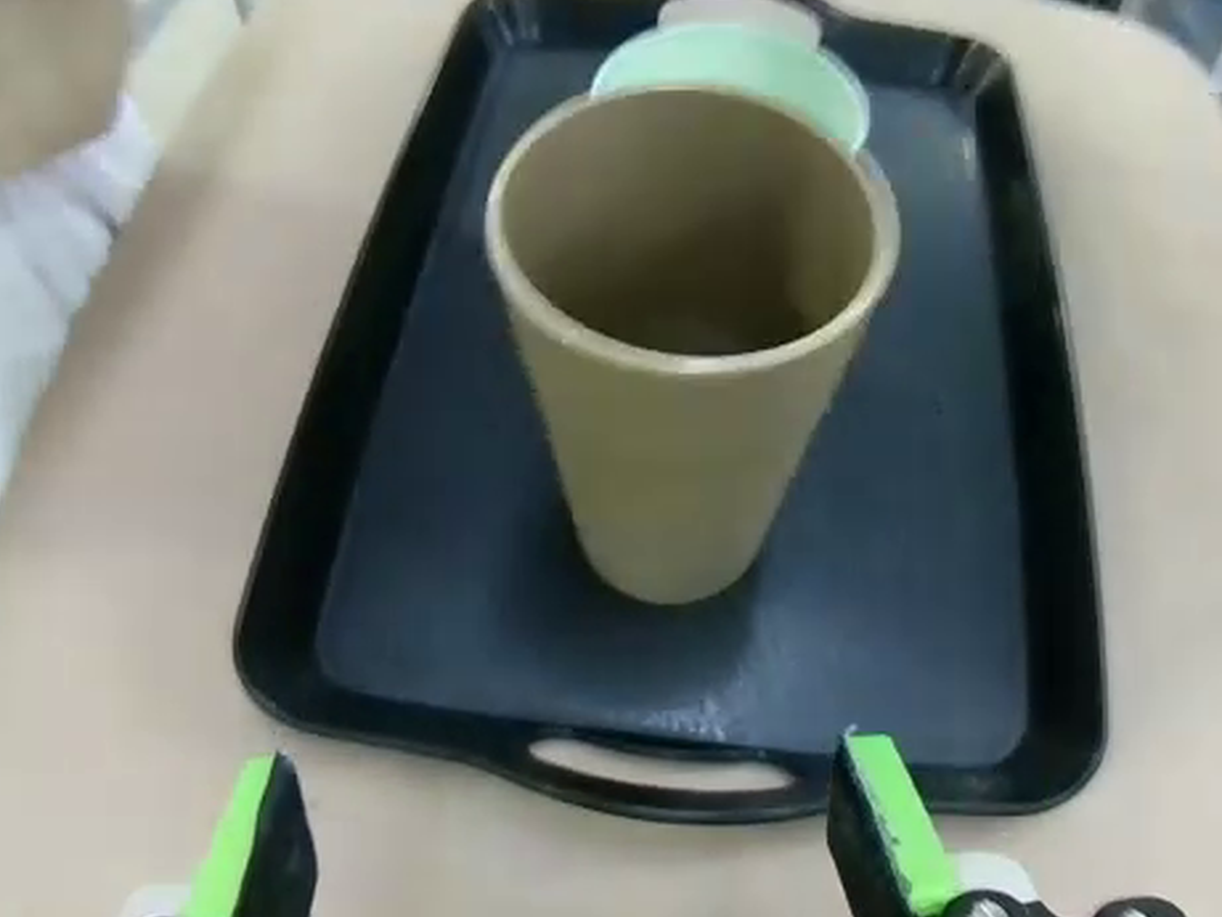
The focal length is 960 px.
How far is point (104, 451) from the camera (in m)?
0.36
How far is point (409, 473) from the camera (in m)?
0.35
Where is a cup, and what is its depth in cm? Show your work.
Position in the image: (695, 250)
Endpoints: (565, 489), (756, 99)
Size in the image = sqrt((756 - 565)^2 + (489 - 99)^2) = 434 px
Actual size ≈ 11.5 cm
Distance from the camera = focal length * actual size / size in the image = 960 * 11.5 / 434 = 25.4 cm
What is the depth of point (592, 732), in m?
0.31
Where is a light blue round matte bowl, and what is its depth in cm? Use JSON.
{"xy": [767, 64], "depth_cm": 39.2}
